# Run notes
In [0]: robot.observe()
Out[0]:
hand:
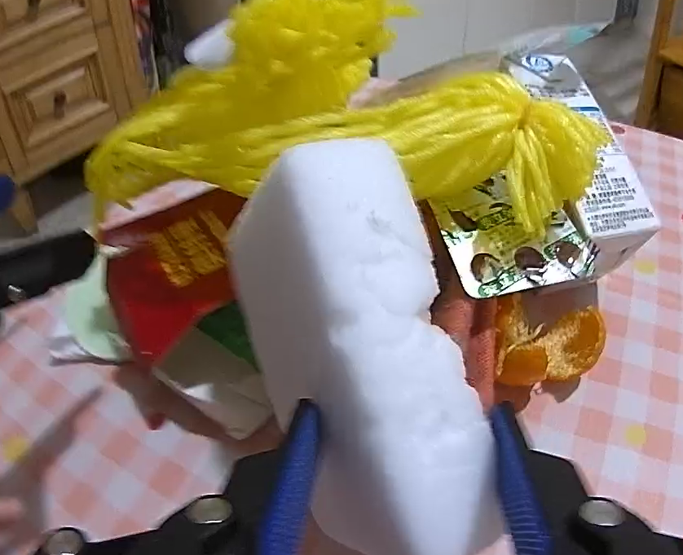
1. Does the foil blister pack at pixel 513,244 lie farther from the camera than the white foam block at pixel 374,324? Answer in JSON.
{"answer": true}
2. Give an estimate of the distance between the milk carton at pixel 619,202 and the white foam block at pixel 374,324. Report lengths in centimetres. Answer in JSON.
{"answer_cm": 13.2}
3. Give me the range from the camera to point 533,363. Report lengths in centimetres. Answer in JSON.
{"answer_cm": 16.9}
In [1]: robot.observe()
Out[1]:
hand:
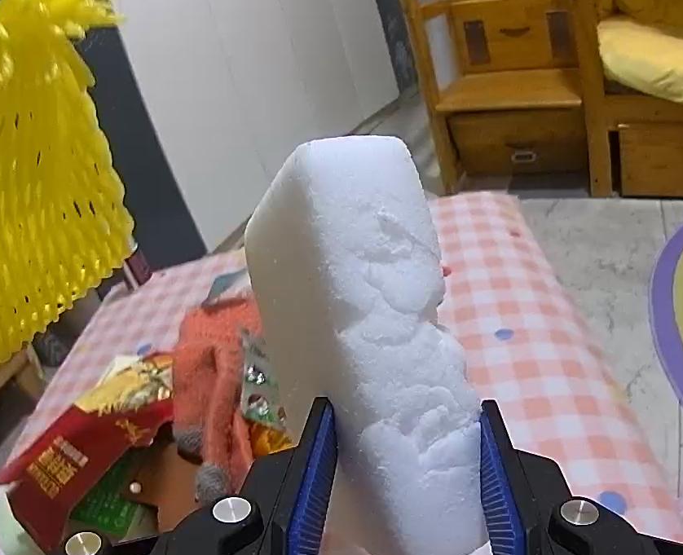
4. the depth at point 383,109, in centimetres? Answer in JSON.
{"answer_cm": 233.8}
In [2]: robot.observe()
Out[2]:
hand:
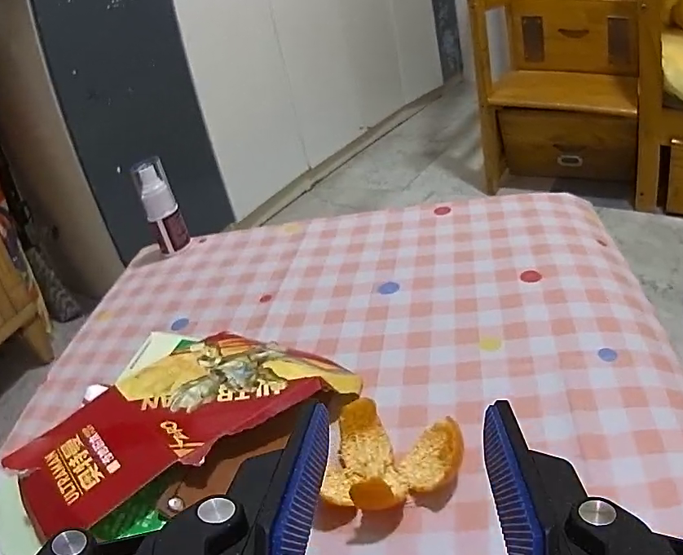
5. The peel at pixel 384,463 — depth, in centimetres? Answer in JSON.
{"answer_cm": 21.3}
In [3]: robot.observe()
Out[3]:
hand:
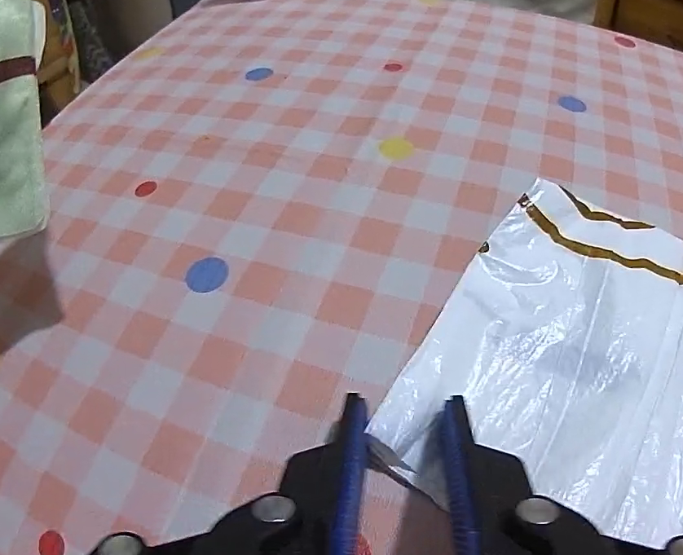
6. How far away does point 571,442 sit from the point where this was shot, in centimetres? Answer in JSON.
{"answer_cm": 11.4}
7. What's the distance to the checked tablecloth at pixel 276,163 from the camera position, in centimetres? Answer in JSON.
{"answer_cm": 19.8}
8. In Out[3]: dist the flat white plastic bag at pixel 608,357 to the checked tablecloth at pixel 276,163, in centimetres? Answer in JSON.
{"answer_cm": 14.2}
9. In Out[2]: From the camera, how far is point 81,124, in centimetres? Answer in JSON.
{"answer_cm": 96.9}
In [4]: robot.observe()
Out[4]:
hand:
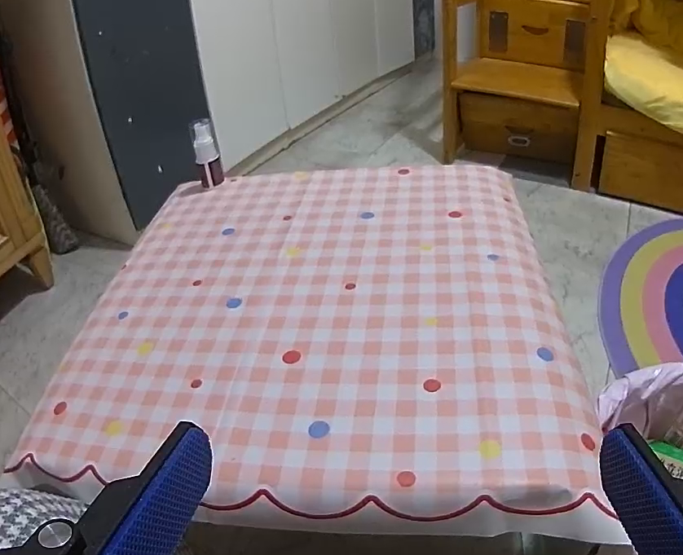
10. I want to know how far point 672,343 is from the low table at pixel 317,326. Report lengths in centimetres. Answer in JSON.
{"answer_cm": 82.8}
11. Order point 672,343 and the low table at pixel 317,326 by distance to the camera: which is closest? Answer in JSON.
{"answer": "low table at pixel 317,326"}
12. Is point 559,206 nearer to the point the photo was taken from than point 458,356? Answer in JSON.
{"answer": false}
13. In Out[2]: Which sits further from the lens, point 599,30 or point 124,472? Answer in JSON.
{"answer": "point 599,30"}
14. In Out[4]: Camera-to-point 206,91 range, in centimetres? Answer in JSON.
{"answer_cm": 142.2}
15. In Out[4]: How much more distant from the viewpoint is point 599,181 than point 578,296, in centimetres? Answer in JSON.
{"answer_cm": 31.8}
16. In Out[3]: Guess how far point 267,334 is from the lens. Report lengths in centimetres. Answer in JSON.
{"answer_cm": 14.7}
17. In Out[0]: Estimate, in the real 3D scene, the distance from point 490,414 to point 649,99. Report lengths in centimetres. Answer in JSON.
{"answer_cm": 136.5}
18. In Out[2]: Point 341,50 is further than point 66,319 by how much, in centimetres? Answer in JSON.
{"answer_cm": 37.4}
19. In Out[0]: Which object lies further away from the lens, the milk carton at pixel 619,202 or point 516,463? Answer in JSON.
{"answer": "milk carton at pixel 619,202"}
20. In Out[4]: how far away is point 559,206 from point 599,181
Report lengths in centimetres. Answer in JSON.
{"answer_cm": 16.4}
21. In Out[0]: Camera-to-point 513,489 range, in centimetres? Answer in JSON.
{"answer_cm": 8.5}
